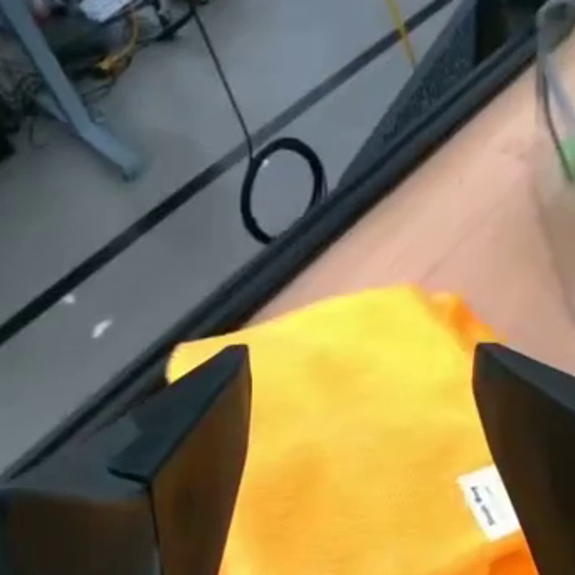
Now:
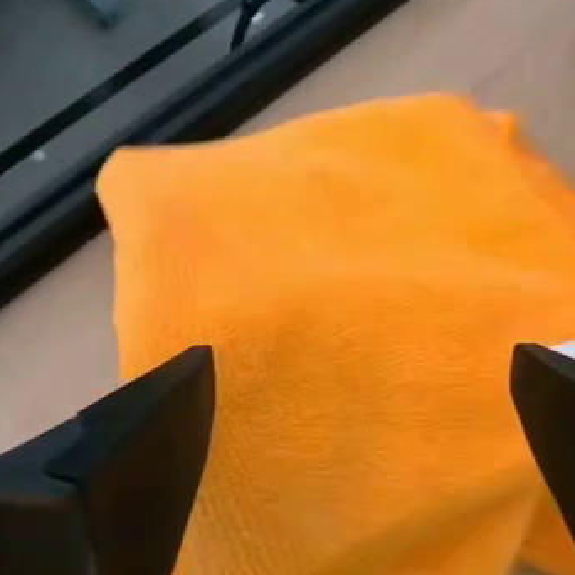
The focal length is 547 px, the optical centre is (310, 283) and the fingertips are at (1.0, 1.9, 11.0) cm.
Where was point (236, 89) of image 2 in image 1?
[264, 281]
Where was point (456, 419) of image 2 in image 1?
[418, 526]
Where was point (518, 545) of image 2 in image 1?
out of view
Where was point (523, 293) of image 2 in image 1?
[466, 427]
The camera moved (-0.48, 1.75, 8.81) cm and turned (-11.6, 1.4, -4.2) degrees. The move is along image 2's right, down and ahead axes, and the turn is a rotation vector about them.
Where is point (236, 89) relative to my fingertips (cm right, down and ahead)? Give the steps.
Match in image 1: (264, 281)
Lens distortion: small
With the camera's turn undone = (264, 281) rotated by (11.6, -1.4, 4.2) degrees = (254, 165)
Disparity in y = 165 − 89 = 76 px
Pixels from centre = 165 − 283 = -118 px
Depth = (focal length × move down − pixels from centre × move ahead) / disparity = (547 × 1.75 − (-118) × 8.81) / 76 = (957.25 − (-1039.58)) / 76 = 1996.83 / 76 = 26.3 cm
Right of the camera = (x − centre x) × depth / focal length = (236 − 310) × 26.3 / 547 = -3.6 cm
Down from the camera = (y − centre y) × depth / focal length = (89 − 283) × 26.3 / 547 = -9.3 cm
From the fingertips = (right, down, depth) − fingertips = (-3.6, -9.3, 26.3) − (1.0, 1.9, 11.0) = (-4.6, -11.2, 15.3) cm
Is that point where the fingertips would close? no
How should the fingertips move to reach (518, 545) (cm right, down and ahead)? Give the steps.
Match in image 1: out of view, so can't triangulate
Depth ≈ 14.1 cm
Right of the camera = (x − centre x) × depth / focal length = (518 − 310) × 14.1 / 547 = 5.4 cm
Down from the camera = (y − centre y) × depth / focal length = (545 − 283) × 14.1 / 547 = 6.8 cm
From the fingertips = (right, down, depth) − fingertips = (5.4, 6.8, 14.1) − (1.0, 1.9, 11.0) = (4.4, 4.9, 3.1) cm
Is that point where the fingertips would close? no
